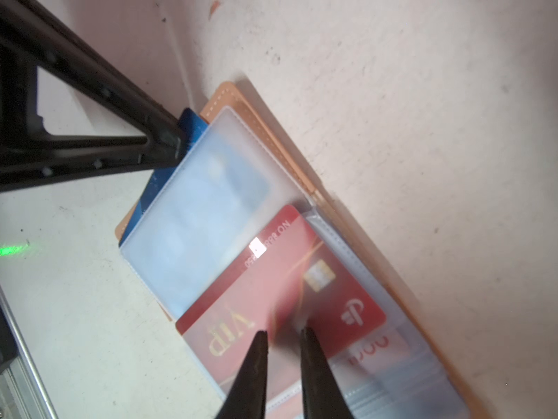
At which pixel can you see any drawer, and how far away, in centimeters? I don't see any drawer in this image.
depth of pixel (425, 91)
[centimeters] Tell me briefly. 7.5 cm or so.
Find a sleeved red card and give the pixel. (281, 276)
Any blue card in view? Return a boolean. True
